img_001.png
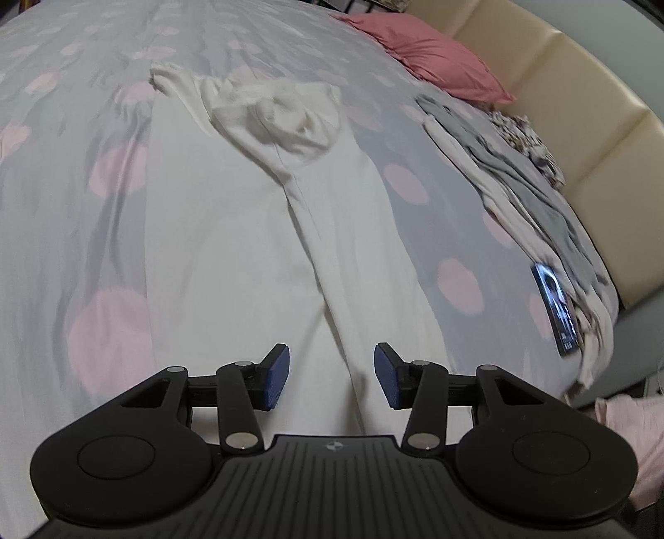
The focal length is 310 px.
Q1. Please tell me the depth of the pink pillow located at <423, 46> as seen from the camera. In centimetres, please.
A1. 85.4 cm

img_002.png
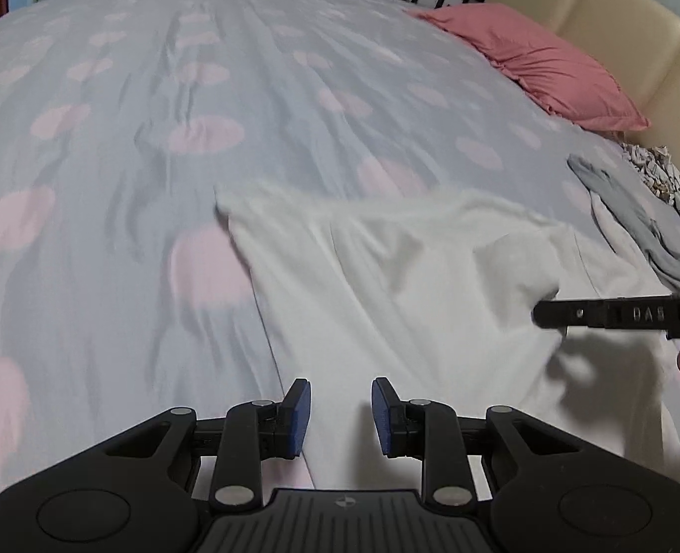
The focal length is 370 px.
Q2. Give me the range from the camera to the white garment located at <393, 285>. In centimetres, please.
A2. 26.2 cm

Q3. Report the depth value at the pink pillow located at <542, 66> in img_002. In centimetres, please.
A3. 76.0 cm

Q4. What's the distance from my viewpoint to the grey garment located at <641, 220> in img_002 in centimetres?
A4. 45.1 cm

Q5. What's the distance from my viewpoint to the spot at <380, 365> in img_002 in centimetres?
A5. 22.0 cm

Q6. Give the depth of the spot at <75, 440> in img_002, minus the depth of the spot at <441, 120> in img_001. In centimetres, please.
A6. -44.1 cm

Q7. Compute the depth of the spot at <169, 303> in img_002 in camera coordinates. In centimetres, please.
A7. 20.7 cm

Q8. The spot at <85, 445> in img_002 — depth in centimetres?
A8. 14.4 cm

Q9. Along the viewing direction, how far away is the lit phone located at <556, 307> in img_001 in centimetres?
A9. 40.6 cm

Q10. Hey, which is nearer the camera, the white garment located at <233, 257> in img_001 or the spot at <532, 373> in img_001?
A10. the white garment located at <233, 257> in img_001

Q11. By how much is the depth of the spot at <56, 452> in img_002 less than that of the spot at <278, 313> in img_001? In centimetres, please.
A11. 8.0 cm

